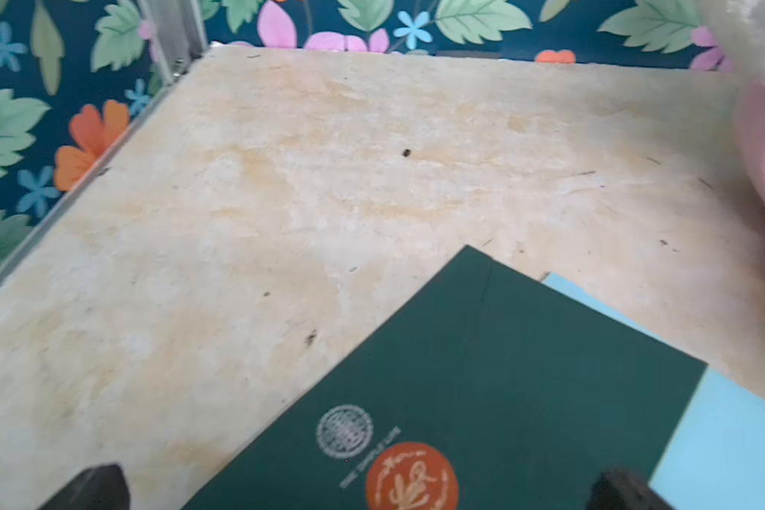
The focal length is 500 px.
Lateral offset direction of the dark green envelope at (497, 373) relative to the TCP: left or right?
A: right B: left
A
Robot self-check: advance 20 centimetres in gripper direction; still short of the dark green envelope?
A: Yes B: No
B
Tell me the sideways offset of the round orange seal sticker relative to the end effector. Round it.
2 centimetres right.
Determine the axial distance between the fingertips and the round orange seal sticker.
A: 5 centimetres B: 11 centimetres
A
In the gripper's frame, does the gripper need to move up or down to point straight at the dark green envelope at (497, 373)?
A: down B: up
A
